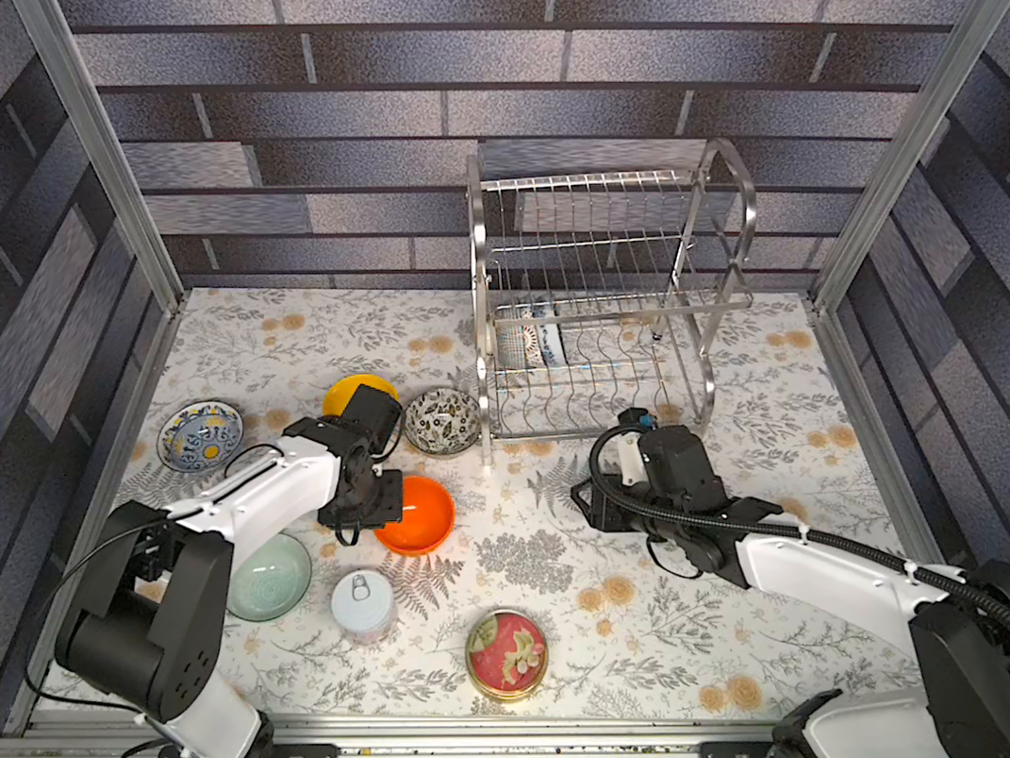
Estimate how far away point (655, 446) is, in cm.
72.1
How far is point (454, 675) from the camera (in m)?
0.831
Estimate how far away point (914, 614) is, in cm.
47.2
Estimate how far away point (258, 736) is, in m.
0.660
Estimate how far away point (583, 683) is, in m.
0.822
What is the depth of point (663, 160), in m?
1.081
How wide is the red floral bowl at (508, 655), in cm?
10.3
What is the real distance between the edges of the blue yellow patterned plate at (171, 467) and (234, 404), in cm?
12.6
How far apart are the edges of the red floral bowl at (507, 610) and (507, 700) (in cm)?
9.9
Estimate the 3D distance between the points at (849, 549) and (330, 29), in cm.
84.8
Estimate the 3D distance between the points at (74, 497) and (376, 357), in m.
0.488
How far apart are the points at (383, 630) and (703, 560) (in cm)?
39.0
